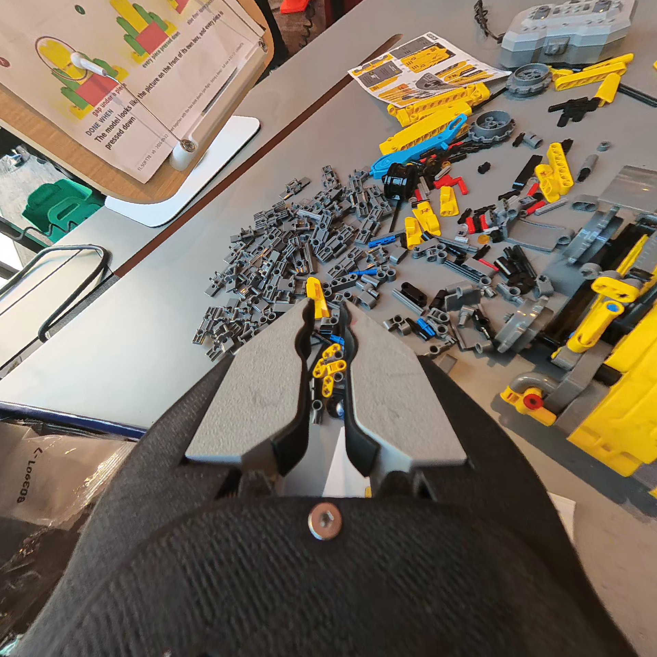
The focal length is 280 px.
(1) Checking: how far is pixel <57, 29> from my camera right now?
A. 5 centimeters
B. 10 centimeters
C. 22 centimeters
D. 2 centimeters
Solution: C
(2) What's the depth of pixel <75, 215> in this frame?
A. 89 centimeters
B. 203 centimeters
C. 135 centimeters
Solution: C
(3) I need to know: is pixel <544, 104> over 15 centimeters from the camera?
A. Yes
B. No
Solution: A
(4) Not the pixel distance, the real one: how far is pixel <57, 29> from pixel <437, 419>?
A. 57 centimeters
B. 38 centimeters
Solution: B
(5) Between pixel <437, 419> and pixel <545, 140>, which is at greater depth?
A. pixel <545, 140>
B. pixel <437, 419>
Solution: A
